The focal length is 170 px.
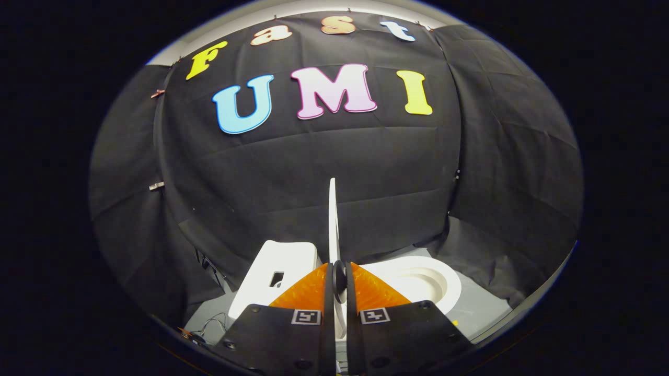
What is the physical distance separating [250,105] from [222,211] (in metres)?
0.736

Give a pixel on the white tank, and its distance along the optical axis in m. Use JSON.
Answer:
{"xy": [279, 263], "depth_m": 0.461}

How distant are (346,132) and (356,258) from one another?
0.987m

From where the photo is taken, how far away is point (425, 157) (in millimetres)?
887

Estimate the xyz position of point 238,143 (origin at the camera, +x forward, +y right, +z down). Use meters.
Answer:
(0.715, -0.514, -0.278)

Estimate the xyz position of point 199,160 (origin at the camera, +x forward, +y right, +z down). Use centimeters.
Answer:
(70.3, -80.7, -20.1)

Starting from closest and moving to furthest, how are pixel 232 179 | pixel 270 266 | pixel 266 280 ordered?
pixel 266 280, pixel 270 266, pixel 232 179

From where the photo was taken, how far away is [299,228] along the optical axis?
97.2cm

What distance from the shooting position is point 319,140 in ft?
2.543

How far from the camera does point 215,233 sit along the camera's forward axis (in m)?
0.926

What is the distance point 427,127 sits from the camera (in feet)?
2.652

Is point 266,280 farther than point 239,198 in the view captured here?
No

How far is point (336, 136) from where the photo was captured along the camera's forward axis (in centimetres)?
77.6

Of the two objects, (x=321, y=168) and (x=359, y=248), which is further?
(x=359, y=248)

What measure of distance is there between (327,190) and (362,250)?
0.588m

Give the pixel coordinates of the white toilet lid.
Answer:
(333,219)

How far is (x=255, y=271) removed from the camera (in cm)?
40.6

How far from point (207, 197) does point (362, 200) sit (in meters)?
0.963

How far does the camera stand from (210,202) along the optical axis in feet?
2.693
